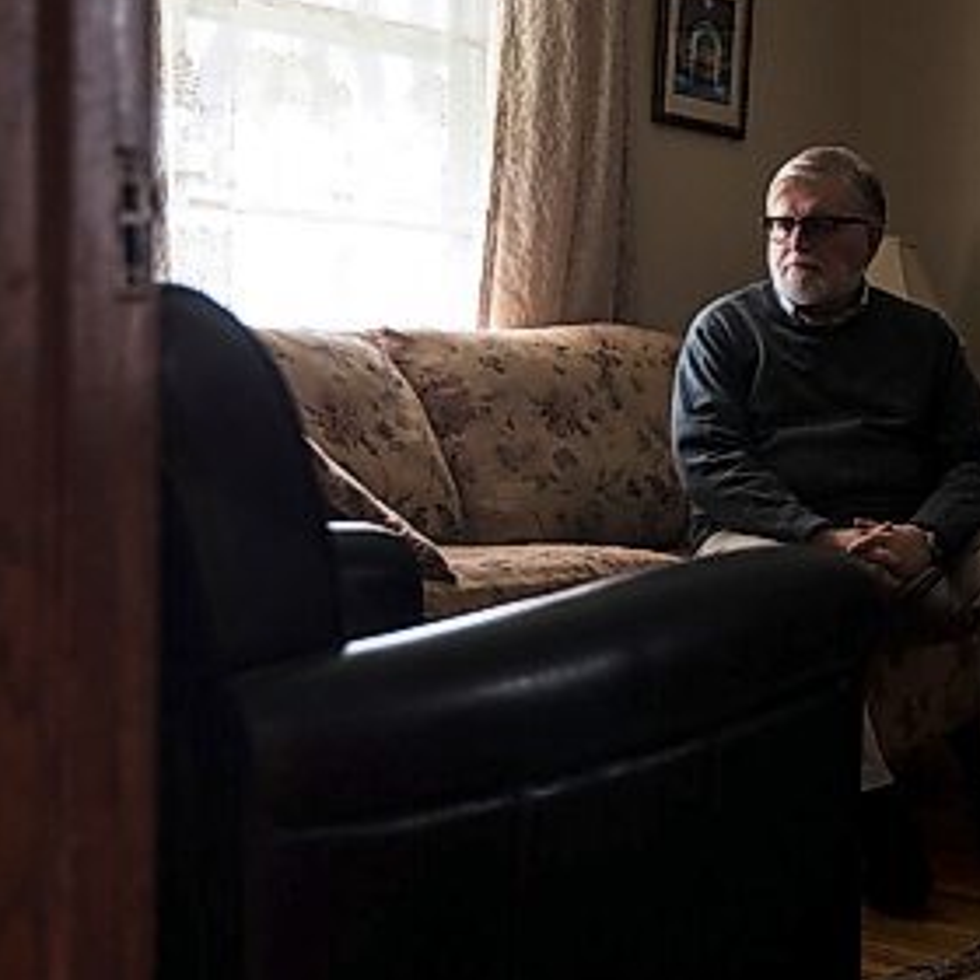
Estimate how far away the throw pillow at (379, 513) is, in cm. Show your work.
Edges: (308, 449), (457, 577)
Physical size ≈ 24.0 cm
Apparent size = √((457 - 308)² + (577 - 449)²) = 196 px
Focal length ≈ 2020 px
Distance = focal length × physical size / apparent size = 2020 × 24.0 / 196 = 247.3 cm
